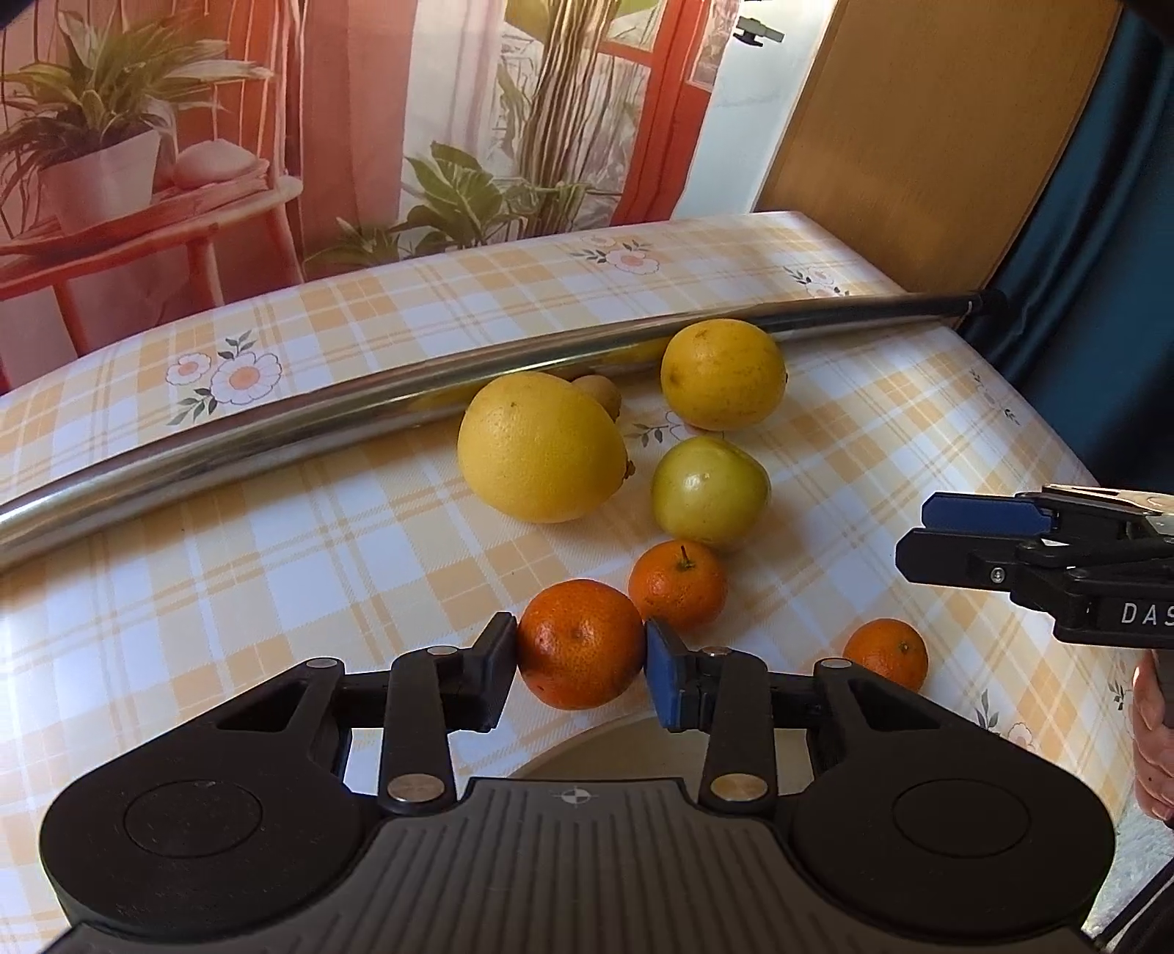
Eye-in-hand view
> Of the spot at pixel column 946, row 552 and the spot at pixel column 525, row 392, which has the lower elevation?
The spot at pixel column 525, row 392.
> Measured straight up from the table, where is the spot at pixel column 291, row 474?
0.000 meters.
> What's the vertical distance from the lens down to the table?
0.181 meters.
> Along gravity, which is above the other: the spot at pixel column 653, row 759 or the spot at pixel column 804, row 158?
The spot at pixel column 804, row 158.
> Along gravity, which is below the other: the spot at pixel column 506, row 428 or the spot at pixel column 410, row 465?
The spot at pixel column 410, row 465.
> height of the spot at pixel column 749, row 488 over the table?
0.038 meters.
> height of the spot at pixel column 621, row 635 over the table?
0.052 meters.
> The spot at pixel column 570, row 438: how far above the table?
0.046 meters.
